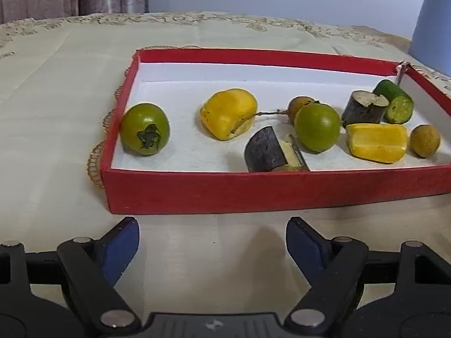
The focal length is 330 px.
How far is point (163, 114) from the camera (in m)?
0.215
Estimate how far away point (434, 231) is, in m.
0.176
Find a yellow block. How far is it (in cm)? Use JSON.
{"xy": [377, 142], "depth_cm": 23.0}
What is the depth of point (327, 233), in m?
0.175
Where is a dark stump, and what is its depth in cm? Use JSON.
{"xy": [362, 108], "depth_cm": 25.1}
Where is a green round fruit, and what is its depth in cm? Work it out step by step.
Pixel: (317, 127)
Opposite edges: (317, 102), (317, 153)
Size in pixels = 153 - 102 = 51 px
True size ≈ 3.8 cm
Distance from the camera = focal length · true size / size in pixels = 330 · 3.8 / 51 = 24.6 cm
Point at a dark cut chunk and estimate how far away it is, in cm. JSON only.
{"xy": [266, 149], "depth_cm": 18.4}
